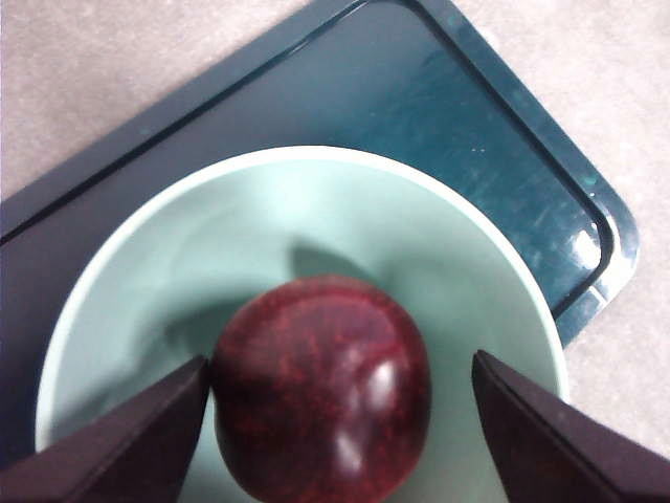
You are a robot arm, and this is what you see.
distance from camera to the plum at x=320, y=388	10 centimeters
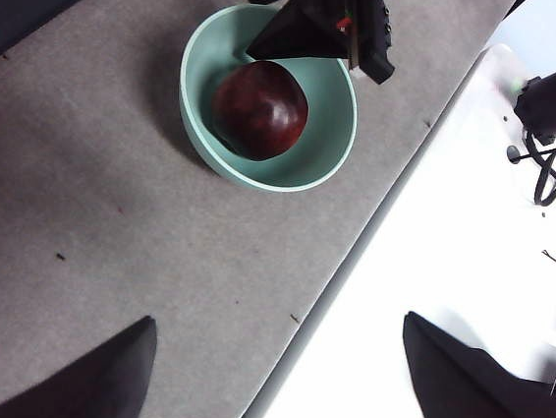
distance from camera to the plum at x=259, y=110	27 centimeters
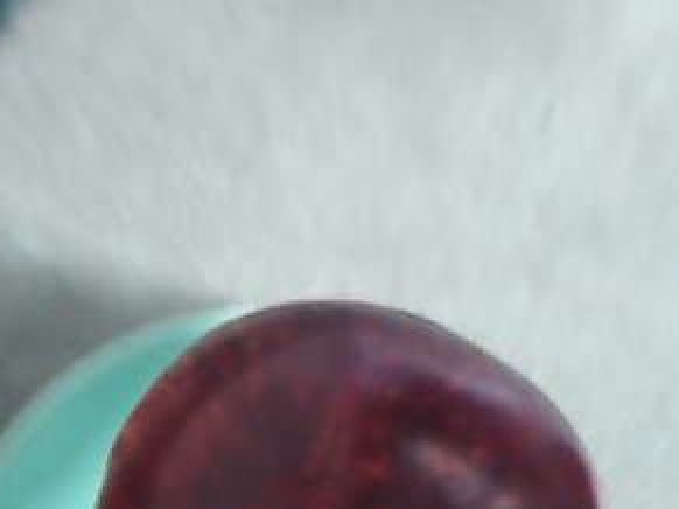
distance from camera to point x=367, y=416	11 centimeters
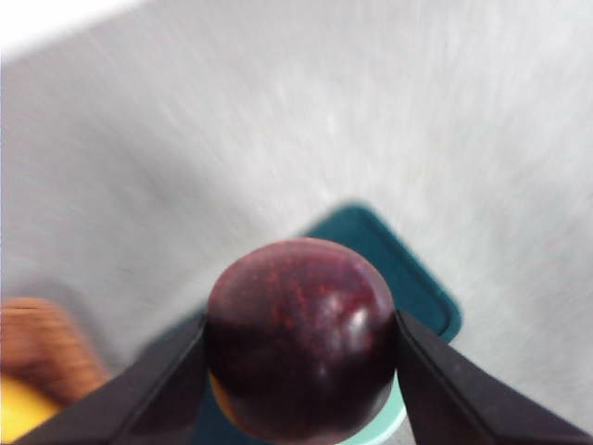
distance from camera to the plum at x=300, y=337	10 centimeters
